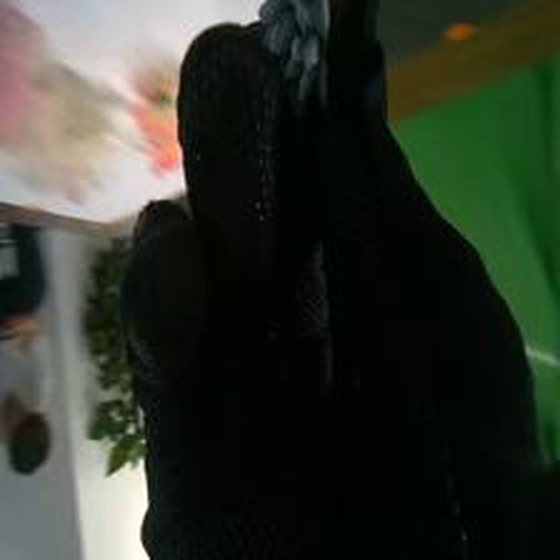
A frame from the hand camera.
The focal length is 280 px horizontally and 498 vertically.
Input: The point at x=78, y=251 further away than the point at x=121, y=73? True or false?
Output: True.
Input: Depth estimate for the point at x=73, y=271, please. (in inches) A rough figure will do. Use a full sentence.
Output: The point at x=73, y=271 lies at roughly 93 inches from the camera.
Input: Tell me the distance from the camera to the point at x=153, y=28. (in inches) A rough figure will do. Use a full sentence.
Output: The camera sees the point at x=153, y=28 at a depth of 6 inches.
